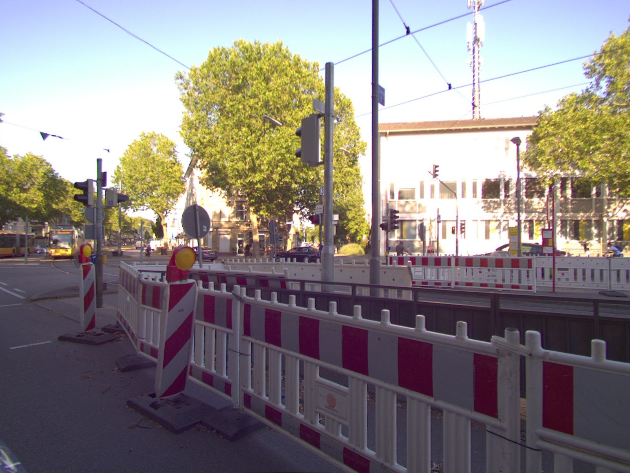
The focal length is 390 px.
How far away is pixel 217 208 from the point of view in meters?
52.8

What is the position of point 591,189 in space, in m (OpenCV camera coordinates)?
(24.43, -4.09, 36.32)

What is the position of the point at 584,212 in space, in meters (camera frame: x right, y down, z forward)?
(23.79, -2.06, 36.23)

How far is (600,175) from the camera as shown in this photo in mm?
29597

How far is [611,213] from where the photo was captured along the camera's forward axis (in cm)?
3595

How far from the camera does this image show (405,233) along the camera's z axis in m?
38.7

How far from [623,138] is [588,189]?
577 inches

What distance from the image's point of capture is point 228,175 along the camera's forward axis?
4148 centimetres

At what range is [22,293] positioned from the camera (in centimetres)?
1107

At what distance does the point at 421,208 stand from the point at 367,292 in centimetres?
3360

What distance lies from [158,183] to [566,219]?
2206 inches

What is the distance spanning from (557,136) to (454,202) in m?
11.3

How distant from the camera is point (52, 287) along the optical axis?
13.1m

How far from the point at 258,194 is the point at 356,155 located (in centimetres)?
1365

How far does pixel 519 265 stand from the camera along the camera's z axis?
11026 millimetres

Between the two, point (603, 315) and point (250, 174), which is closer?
point (603, 315)

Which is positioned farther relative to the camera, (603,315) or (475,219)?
(475,219)

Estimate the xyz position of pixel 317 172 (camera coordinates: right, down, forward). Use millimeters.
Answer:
(177, -6801, 42908)

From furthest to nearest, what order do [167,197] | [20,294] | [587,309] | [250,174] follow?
[167,197] > [250,174] > [20,294] > [587,309]

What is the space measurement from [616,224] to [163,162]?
53.8 metres

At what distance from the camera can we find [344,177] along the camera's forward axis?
46.5 metres

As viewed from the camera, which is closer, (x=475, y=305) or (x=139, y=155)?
(x=475, y=305)

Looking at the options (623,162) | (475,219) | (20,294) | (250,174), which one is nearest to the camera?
(20,294)
